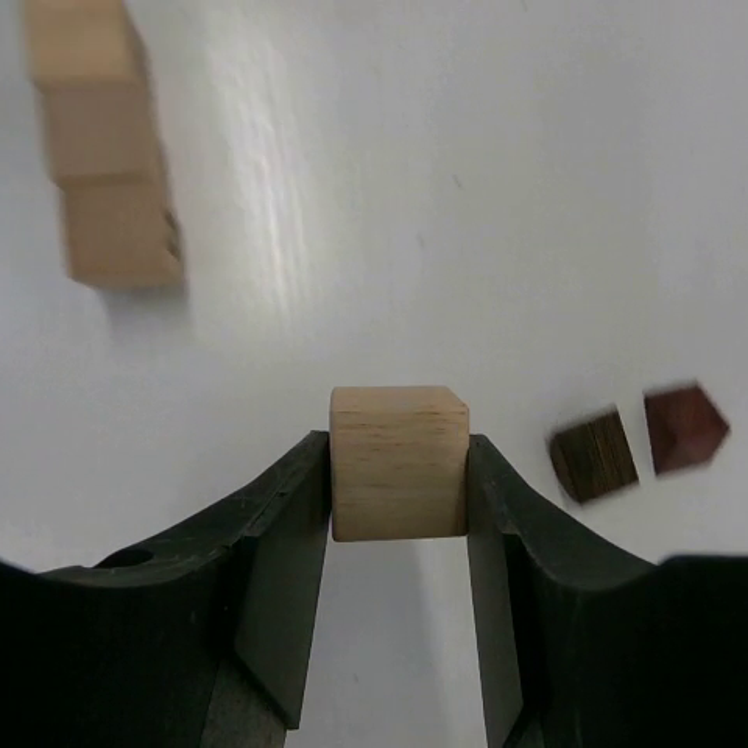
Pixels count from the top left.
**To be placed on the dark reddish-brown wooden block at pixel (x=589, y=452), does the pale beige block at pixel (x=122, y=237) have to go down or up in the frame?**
Down

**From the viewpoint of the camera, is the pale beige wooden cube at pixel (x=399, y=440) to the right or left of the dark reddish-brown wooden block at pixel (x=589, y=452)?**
Left

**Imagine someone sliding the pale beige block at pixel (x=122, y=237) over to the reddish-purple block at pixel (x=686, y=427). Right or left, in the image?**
Right

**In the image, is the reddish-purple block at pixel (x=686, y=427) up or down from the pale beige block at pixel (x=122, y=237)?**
Down

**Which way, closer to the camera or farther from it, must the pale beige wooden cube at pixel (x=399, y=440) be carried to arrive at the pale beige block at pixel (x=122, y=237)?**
Farther

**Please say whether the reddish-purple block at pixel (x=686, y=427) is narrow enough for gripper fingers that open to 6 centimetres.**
Yes

